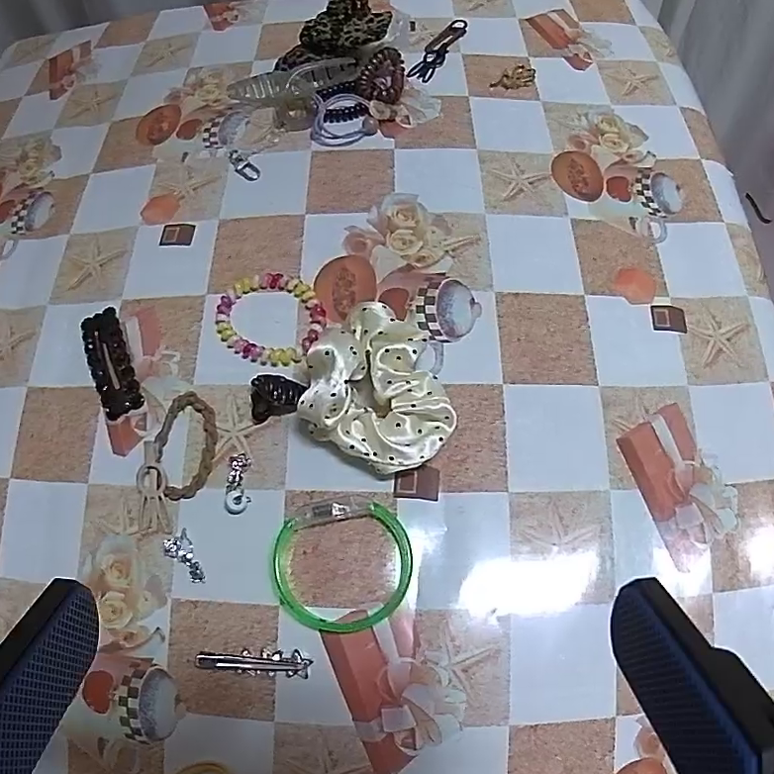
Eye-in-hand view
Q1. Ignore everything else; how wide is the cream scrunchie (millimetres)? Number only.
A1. 90

